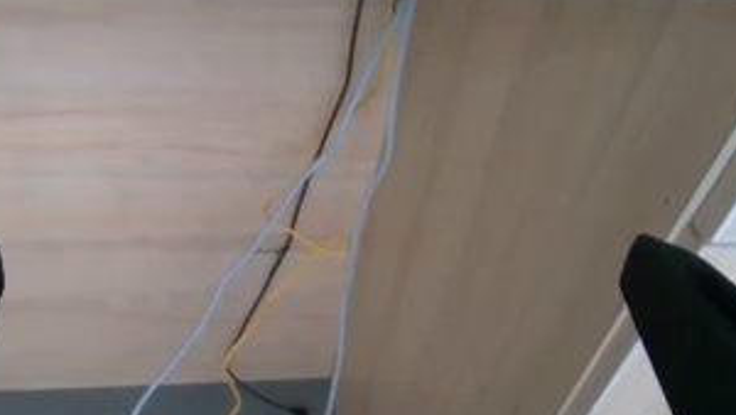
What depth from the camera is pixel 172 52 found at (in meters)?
0.821

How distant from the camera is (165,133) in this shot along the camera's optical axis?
2.893 feet

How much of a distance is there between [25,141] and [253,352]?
45.6 cm

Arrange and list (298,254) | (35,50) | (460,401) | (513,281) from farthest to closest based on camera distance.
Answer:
(298,254)
(35,50)
(460,401)
(513,281)

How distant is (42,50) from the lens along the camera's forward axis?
794mm

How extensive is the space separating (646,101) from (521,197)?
0.153 meters

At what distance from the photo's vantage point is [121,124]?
2.840ft

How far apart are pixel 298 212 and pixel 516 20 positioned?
0.437 meters

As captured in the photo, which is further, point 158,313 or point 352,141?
point 158,313

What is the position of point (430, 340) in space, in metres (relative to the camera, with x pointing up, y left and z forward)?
(-0.127, -0.058, 0.777)

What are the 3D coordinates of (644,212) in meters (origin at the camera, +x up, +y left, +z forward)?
(-0.005, -0.142, 0.450)

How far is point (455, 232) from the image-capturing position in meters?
0.716

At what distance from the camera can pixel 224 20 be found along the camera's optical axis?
80.8cm

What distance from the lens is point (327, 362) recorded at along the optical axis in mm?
1190

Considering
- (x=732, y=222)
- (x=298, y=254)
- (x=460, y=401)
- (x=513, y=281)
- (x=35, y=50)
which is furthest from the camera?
(x=298, y=254)

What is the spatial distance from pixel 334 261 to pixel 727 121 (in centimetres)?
70.0

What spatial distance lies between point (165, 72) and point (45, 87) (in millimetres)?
125

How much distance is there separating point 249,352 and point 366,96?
17.74 inches

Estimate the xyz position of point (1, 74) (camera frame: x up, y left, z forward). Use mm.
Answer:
(134, 369, 804)

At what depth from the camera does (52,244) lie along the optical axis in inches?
37.73

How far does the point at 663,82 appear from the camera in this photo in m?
0.440

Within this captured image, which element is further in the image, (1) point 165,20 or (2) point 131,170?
(2) point 131,170

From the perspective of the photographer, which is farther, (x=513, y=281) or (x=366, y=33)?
(x=366, y=33)
